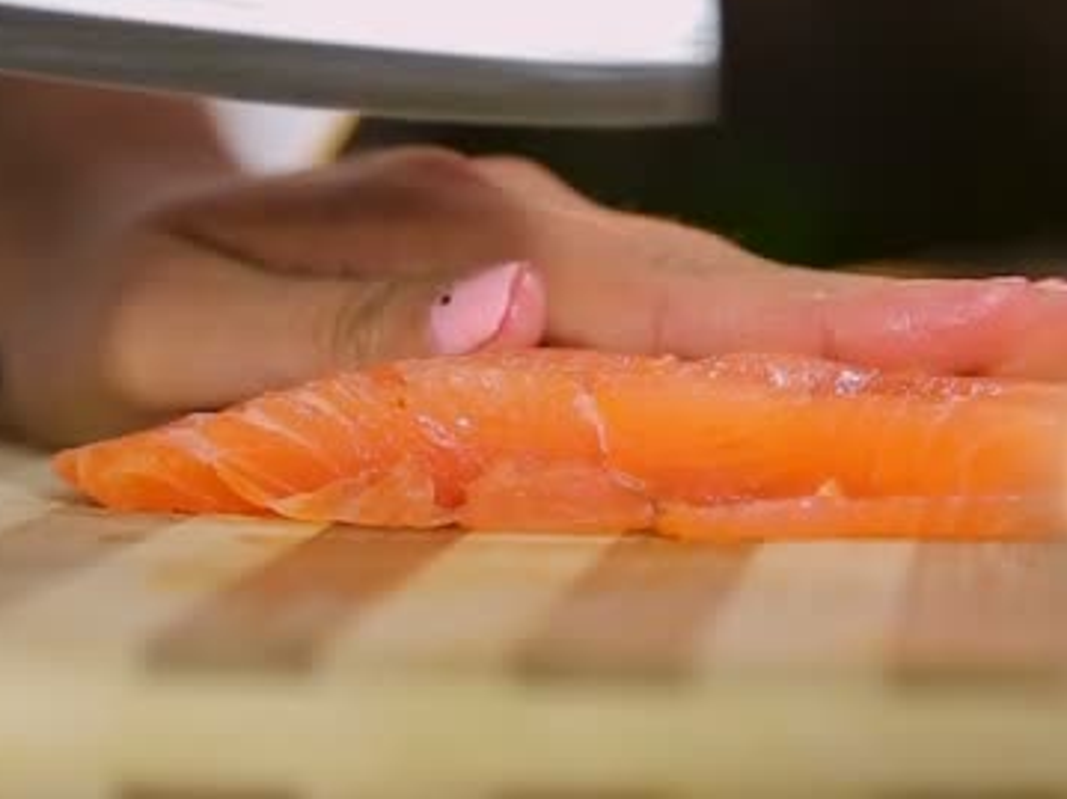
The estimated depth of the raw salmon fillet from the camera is seventeen inches.
